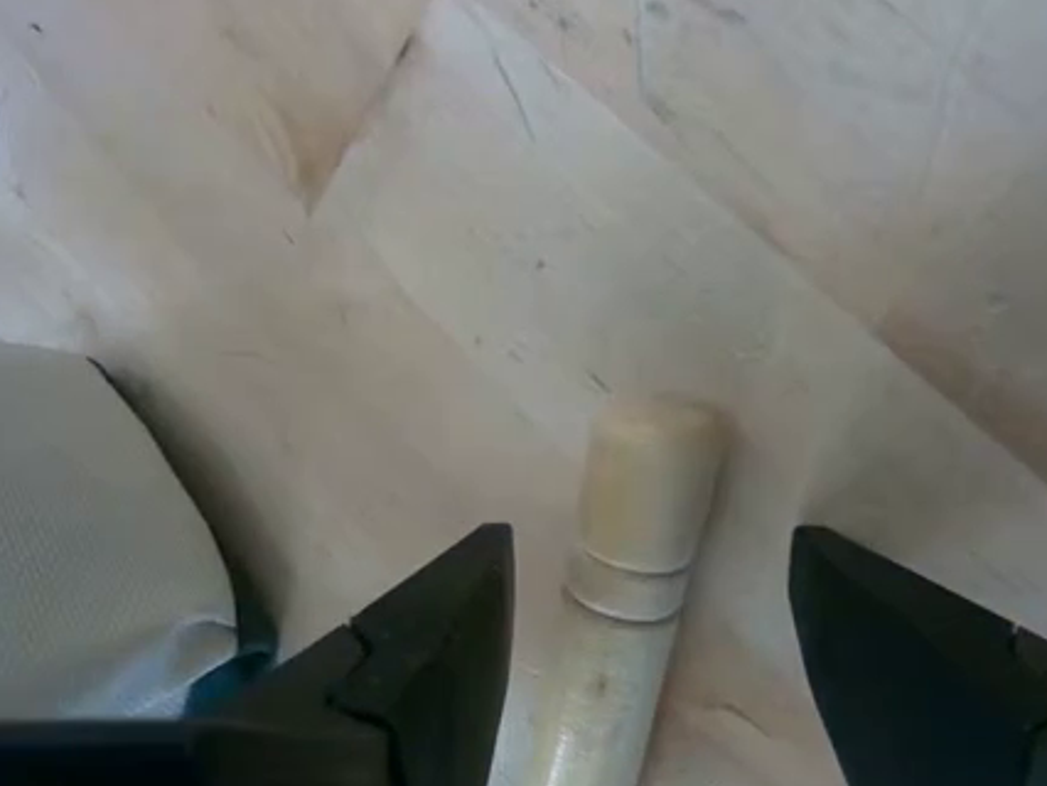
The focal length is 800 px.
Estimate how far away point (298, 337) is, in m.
0.133
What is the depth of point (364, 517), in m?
0.134
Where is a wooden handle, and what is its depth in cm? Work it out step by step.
Position in the image: (657, 440)
Opposite edges: (563, 618), (671, 639)
Size in the image = √((671 − 563)² + (639 − 618)²) = 110 px
Actual size ≈ 1.5 cm
Depth = focal length × actual size ÷ size in the image = 800 × 1.5 ÷ 110 = 10.9 cm
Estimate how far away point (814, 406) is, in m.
0.102
